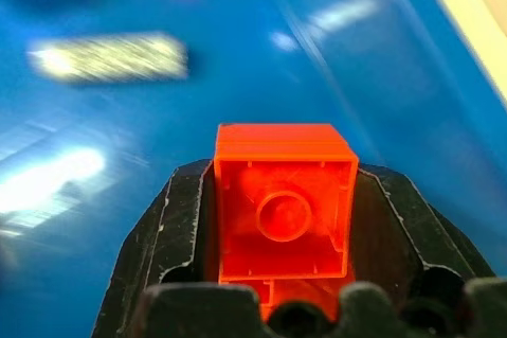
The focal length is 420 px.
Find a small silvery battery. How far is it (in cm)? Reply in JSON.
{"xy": [107, 58], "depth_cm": 13.8}
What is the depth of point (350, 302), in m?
0.06
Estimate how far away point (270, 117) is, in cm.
14.1
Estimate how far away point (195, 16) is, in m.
0.15
